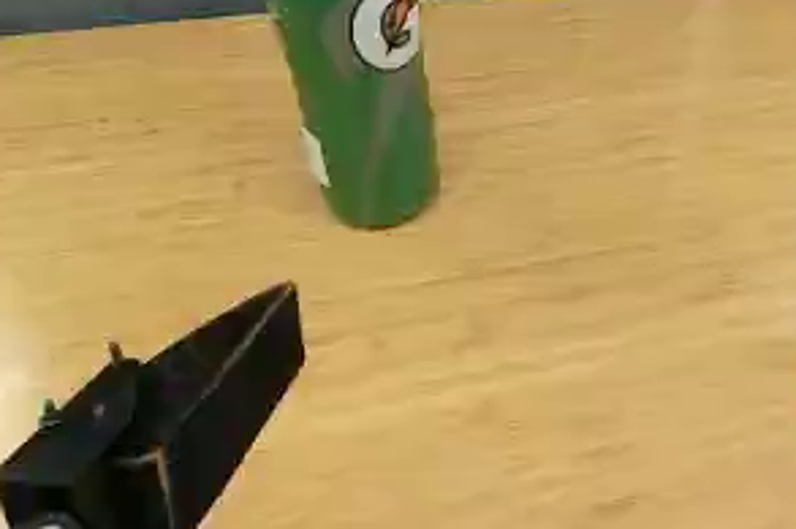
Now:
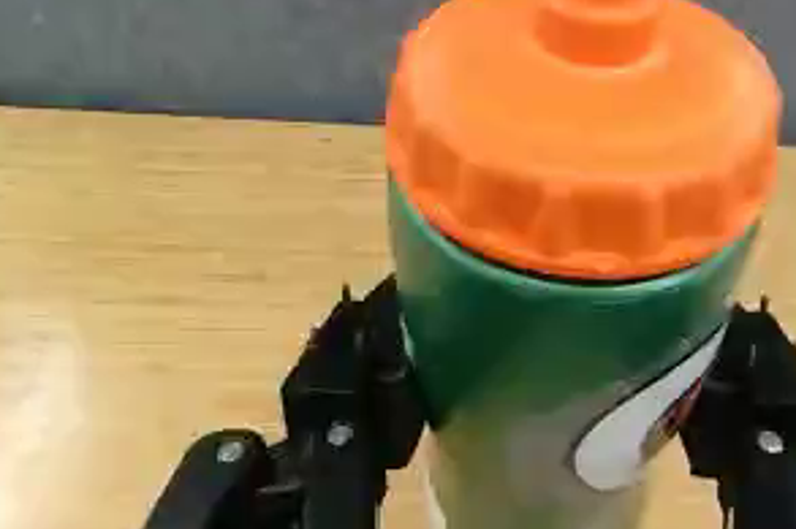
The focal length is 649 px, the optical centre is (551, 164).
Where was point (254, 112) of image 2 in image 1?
[121, 22]
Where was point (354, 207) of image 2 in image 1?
[231, 72]
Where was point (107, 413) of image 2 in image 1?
[35, 236]
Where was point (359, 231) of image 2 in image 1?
[239, 88]
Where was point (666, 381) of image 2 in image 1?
moved
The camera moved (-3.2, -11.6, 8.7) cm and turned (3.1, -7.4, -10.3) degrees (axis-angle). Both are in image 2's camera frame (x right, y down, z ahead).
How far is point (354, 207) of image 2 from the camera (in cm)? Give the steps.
Same point in image 1: (231, 72)
Lens distortion: small
Corrected for the turn = (231, 72) rotated by (-3.1, 7.4, 10.3) degrees = (348, 66)
Disparity in y = 66 - 207 = -141 px
Pixels from centre = 66 - 164 = -98 px
Depth = (focal length · move down - pixels from centre · move ahead) / disparity = (649 · (-11.6) - (-98) · 8.7) / (-141) = (-7528.4 - (-852.6)) / (-141) = -6675.8 / (-141) = 47.3 cm
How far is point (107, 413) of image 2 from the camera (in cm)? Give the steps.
Same point in image 1: (35, 236)
Lens distortion: small
Corrected for the turn = (35, 236) rotated by (-3.1, 7.4, 10.3) degrees = (151, 185)
Disparity in y = 185 - 413 = -228 px
Pixels from centre = 185 - 164 = 21 px
Depth = (focal length · move down - pixels from centre · move ahead) / disparity = (649 · (-11.6) - 21 · 8.7) / (-228) = (-7528.4 - 182.7) / (-228) = -7711.1 / (-228) = 33.8 cm
